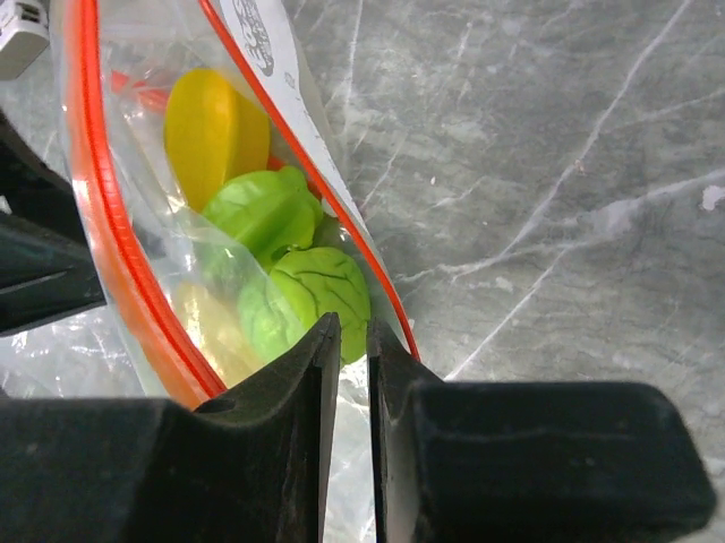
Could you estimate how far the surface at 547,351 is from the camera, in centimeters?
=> ~20.2cm.
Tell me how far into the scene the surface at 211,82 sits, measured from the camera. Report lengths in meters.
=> ~0.241m.
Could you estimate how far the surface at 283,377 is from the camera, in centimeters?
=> ~9.0cm.
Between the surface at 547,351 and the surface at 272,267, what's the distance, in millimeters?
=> ~138mm.
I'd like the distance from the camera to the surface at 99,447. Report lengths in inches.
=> ~1.2in.
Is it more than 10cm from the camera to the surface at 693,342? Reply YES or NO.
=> YES.
